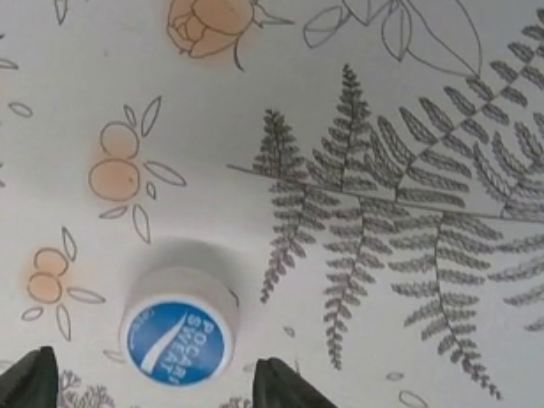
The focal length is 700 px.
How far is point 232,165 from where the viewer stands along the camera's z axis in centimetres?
17.1

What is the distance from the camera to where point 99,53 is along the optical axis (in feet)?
0.53

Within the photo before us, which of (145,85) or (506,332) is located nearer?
(145,85)

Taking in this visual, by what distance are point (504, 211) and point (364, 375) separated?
0.180 ft

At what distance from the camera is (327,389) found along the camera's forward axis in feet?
0.63

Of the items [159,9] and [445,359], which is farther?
[445,359]

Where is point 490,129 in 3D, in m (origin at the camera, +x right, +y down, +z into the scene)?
(0.049, -0.016, 0.170)

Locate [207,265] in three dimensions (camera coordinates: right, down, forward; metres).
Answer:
(-0.017, 0.016, 0.179)

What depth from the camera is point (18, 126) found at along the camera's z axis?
6.55 inches

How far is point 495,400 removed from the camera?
0.19 m

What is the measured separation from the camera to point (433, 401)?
0.19m

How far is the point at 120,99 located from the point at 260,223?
0.04 metres

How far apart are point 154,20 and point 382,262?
0.263ft

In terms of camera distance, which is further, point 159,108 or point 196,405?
point 196,405

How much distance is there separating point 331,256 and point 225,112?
1.77 inches

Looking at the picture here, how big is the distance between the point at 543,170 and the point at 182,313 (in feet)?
0.30

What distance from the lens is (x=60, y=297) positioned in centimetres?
18.1

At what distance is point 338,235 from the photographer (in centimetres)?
17.7

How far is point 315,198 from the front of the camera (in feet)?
0.57

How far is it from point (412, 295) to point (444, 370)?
2.4cm

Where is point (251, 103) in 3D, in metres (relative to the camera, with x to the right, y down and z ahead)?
(-0.005, -0.023, 0.166)
